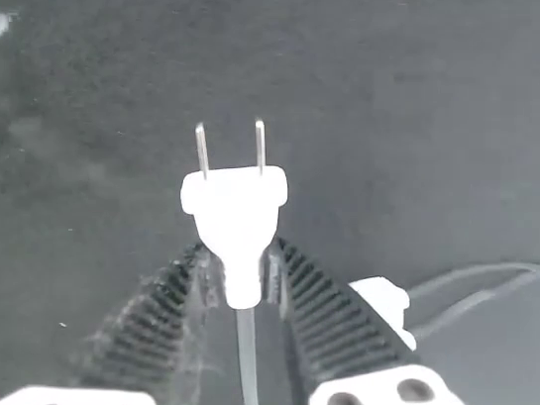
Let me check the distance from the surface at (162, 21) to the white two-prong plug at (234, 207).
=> ~10.6cm
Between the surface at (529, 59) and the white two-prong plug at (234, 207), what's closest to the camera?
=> Pretty sure it's the white two-prong plug at (234, 207).
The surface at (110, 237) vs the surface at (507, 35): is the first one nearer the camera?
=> Yep.
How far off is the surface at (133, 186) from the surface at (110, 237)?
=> About 2.5cm, straight-line.
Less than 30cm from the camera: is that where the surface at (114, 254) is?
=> Yep.
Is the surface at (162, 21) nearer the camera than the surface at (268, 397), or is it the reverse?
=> The surface at (162, 21) sits closer.
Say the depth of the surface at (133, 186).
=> Close to 19.9cm.
